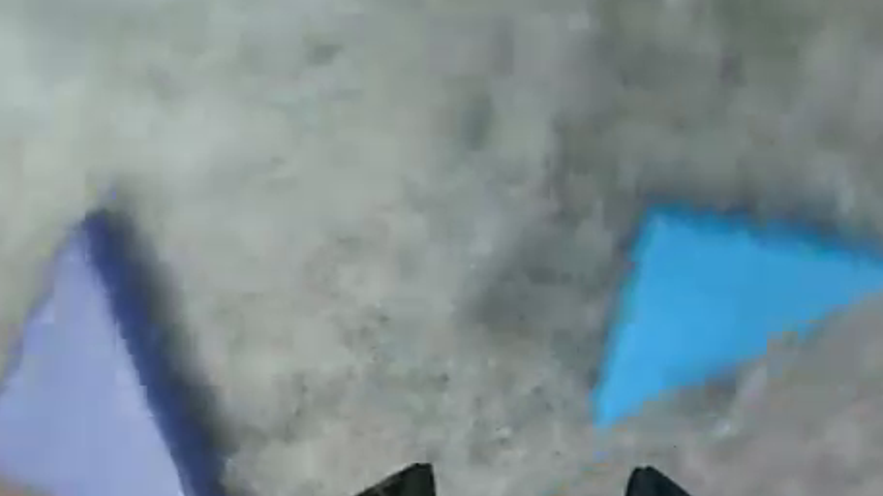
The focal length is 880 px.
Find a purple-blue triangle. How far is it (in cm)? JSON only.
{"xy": [97, 409], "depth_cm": 13.4}
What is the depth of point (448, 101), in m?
0.11
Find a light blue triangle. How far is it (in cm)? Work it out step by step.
Location: (721, 295)
Endpoints: (688, 205), (756, 356)
Size in the image = √((756 - 688)² + (356 - 205)²) = 166 px
Physical size ≈ 2.3 cm
Depth = focal length × physical size / size in the image = 880 × 2.3 / 166 = 12.2 cm
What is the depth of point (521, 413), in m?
0.14
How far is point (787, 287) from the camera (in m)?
0.12
